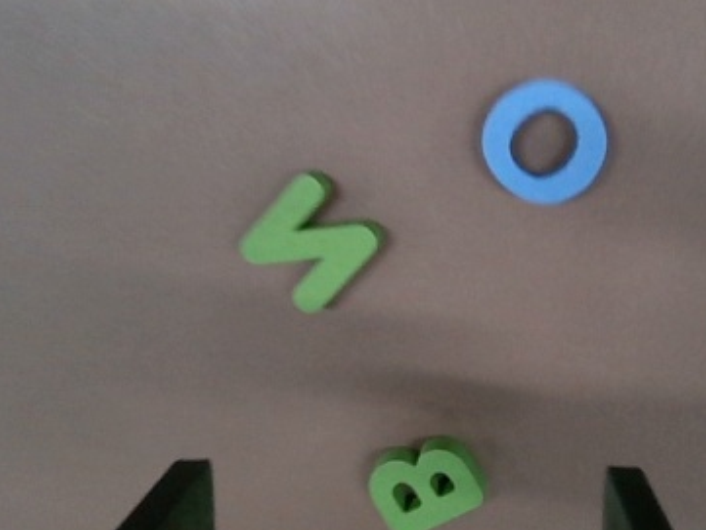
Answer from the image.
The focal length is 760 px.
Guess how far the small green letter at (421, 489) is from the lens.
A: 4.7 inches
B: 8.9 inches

B: 8.9 inches

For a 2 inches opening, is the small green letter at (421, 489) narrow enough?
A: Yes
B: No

A: Yes

